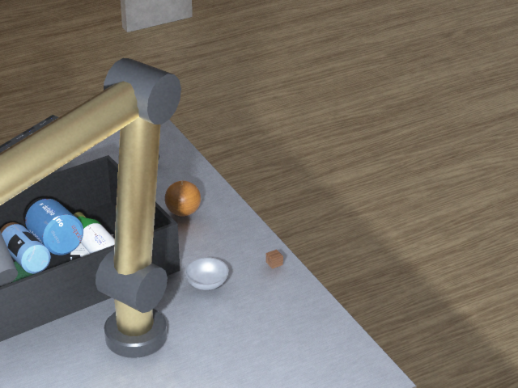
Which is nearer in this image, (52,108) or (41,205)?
(41,205)

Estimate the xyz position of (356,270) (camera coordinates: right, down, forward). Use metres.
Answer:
(0.308, 0.242, 3.651)

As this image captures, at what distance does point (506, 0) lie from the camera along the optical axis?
5.261m

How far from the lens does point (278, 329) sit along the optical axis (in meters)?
2.218

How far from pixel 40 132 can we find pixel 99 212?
721 millimetres

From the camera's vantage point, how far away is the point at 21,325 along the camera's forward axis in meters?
2.200

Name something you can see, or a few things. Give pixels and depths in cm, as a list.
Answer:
- bowl [206,273]: 235.1 cm
- jar [25,248]: 226.0 cm

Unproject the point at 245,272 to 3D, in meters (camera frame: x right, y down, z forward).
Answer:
(-0.027, 0.161, 2.361)

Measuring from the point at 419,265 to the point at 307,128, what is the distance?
0.889 meters

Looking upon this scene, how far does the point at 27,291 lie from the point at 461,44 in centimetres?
313.6

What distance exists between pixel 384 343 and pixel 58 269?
4.702 feet

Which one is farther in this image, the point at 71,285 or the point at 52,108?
the point at 52,108

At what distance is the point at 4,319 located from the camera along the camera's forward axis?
7.118 feet

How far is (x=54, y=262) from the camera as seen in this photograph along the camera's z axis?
2.385m

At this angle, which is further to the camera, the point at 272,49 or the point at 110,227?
the point at 272,49

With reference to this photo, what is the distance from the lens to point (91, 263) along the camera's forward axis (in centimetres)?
222.3

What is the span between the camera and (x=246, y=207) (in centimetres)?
254.9

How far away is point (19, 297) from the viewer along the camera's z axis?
2.164 meters
